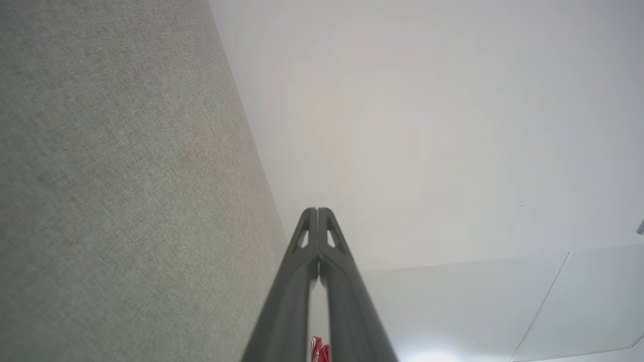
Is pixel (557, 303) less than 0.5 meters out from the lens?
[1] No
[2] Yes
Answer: 1
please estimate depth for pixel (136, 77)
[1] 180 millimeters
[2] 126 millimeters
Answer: 1
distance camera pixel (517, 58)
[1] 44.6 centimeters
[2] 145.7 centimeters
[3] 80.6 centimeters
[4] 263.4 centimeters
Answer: 1
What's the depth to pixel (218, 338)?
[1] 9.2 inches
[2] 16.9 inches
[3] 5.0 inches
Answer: 1
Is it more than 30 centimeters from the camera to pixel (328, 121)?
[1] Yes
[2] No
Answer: 1
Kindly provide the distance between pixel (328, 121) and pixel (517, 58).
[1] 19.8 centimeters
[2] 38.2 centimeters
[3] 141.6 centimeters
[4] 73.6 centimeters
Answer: 2
